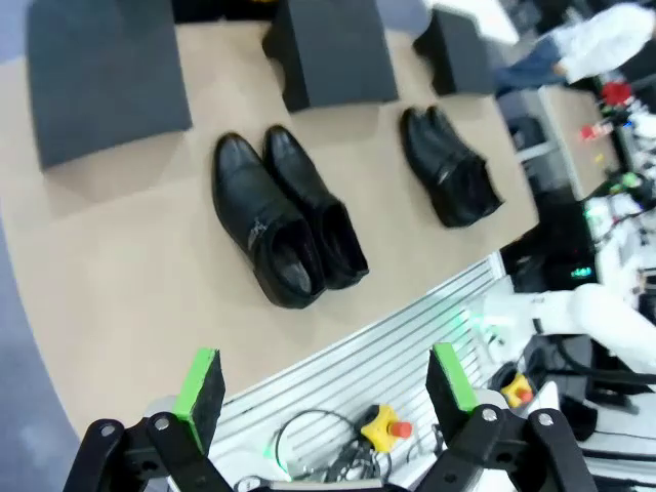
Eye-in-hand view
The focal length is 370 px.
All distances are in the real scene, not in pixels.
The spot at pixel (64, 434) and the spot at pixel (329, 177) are 50.4 inches apart.
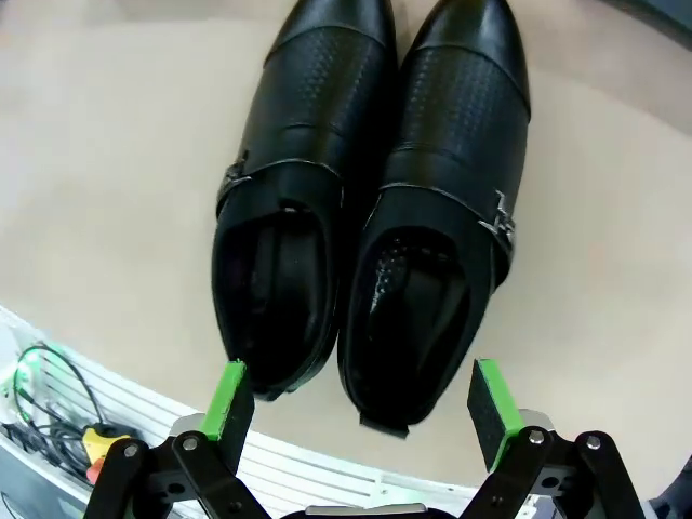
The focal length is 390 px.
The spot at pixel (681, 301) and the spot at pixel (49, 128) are 22.8 inches apart.
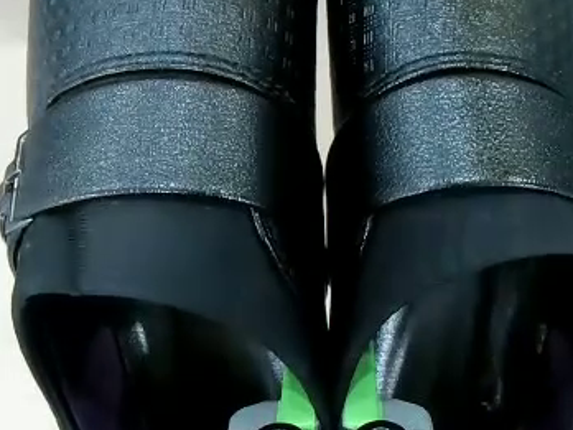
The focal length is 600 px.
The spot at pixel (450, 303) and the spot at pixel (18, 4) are 12.3 inches apart.
